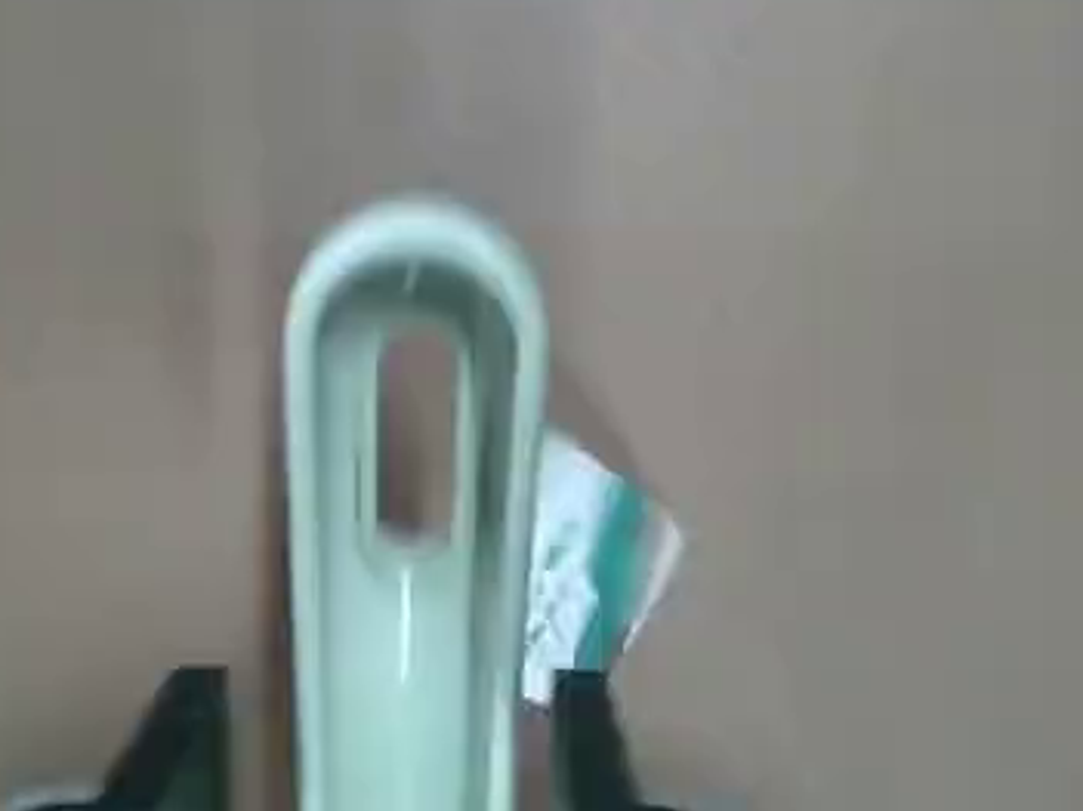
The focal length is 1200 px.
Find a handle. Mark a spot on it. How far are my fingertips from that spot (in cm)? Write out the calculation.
Where the fingertips would meet: pixel (392, 729), depth ≈ 15.6 cm
Handle: pixel (405, 624), depth ≈ 15.6 cm
Forward = object depth − fingertip depth = 15.6 − 15.6 = 0.0 cm
Right of the fingertips ≈ 0.2 cm
Down from the fingertips ≈ -1.4 cm
Straight-line distance = √(forward² + right² + down²) = √(0.0² + 0.2² + (-1.4)²) = 1.4 cm
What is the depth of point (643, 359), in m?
0.235
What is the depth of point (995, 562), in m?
0.239
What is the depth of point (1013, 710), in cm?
24.1
